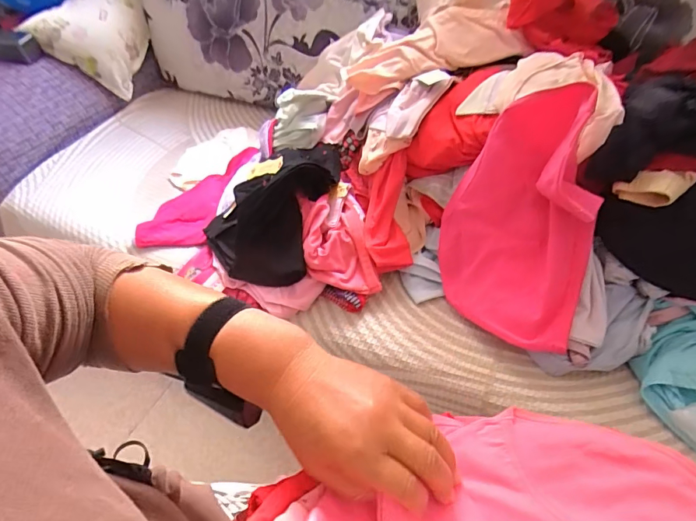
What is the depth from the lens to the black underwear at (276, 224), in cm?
68.0
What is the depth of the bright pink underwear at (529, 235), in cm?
53.1
